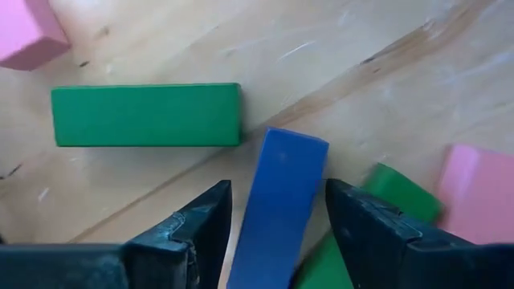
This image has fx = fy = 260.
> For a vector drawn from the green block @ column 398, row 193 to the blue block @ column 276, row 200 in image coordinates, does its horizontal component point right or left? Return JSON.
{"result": "left"}
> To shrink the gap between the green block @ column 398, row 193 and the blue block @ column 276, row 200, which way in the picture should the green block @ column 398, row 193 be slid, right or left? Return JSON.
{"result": "left"}
